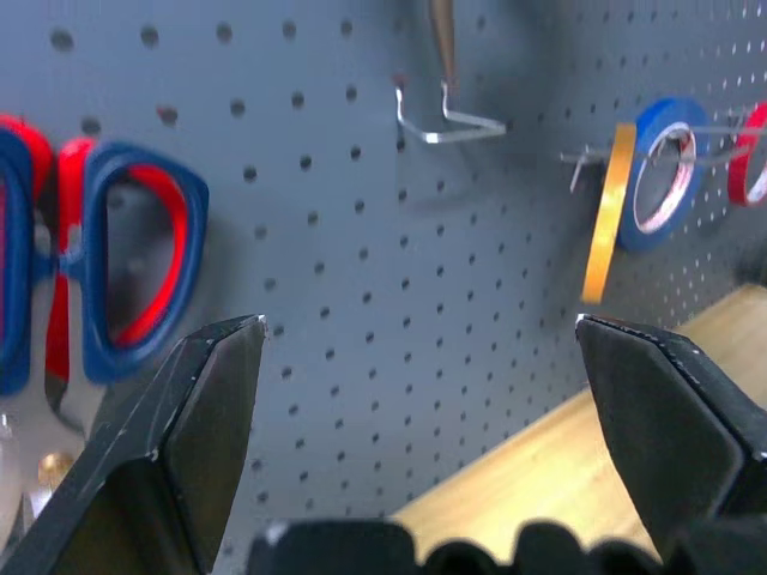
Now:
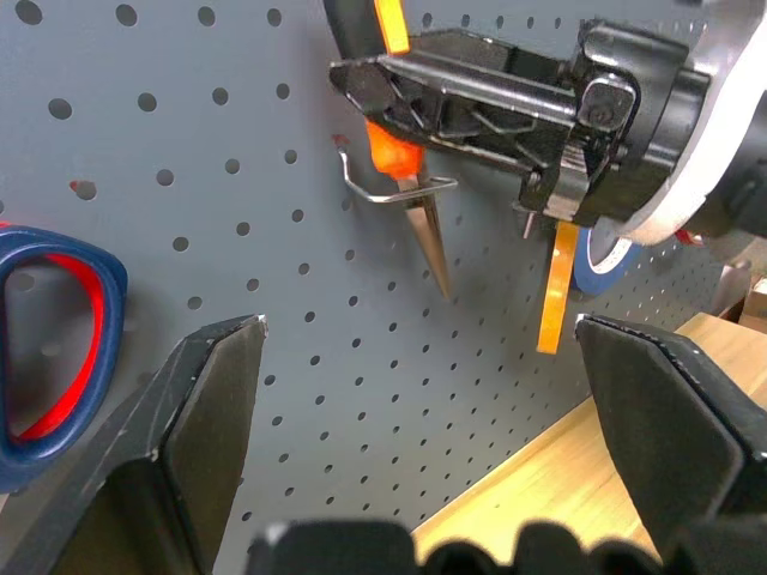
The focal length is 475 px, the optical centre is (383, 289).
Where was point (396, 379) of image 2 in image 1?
[442, 323]
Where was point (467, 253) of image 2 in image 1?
[515, 201]
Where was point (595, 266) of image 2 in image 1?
[641, 225]
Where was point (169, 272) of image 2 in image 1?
[239, 200]
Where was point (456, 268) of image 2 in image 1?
[503, 216]
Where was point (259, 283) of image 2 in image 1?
[318, 217]
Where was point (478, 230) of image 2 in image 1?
[526, 178]
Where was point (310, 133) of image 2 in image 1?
[371, 70]
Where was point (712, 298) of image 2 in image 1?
[761, 267]
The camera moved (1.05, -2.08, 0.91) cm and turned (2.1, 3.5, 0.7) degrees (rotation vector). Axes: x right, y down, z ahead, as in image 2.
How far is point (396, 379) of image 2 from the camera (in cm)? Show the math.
Match in image 1: (442, 323)
Lens distortion: small
Corrected for the turn = (442, 323) rotated by (-2.1, -3.5, -0.7) degrees = (413, 340)
Parallax in y = 340 − 379 = -39 px
Pixels from centre = 340 − 289 = 51 px
Depth = (focal length × move down − pixels from centre × move ahead) ÷ parallax = (475 × (-2.08) − 51 × 0.91) ÷ (-39) = (-988 − 46.41) ÷ (-39) = -1034.41 ÷ (-39) = 26.5 cm
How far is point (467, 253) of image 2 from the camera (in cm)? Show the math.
Match in image 1: (515, 201)
Lens distortion: small
Corrected for the turn = (515, 201) rotated by (-2.1, -3.5, -0.7) degrees = (483, 219)
Parallax in y = 219 − 253 = -34 px
Pixels from centre = 219 − 289 = -70 px
Depth = (focal length × move down − pixels from centre × move ahead) ÷ parallax = (475 × (-2.08) − (-70) × 0.91) ÷ (-34) = (-988 − (-63.7)) ÷ (-34) = -924.3 ÷ (-34) = 27.2 cm
